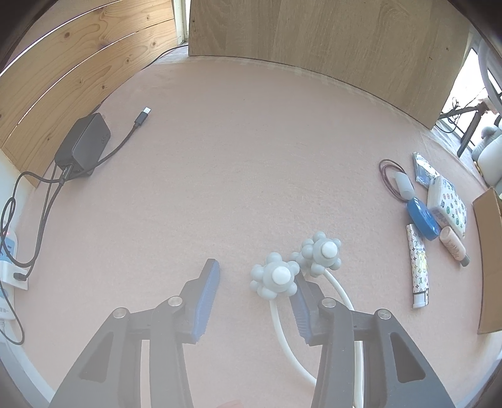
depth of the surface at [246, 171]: 165 mm.
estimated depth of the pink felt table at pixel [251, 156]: 172 mm.
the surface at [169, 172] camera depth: 160 mm.
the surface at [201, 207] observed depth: 148 mm.
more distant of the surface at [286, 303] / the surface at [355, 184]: The surface at [355, 184].
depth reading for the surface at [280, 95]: 226 mm.
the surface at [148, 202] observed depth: 146 mm.
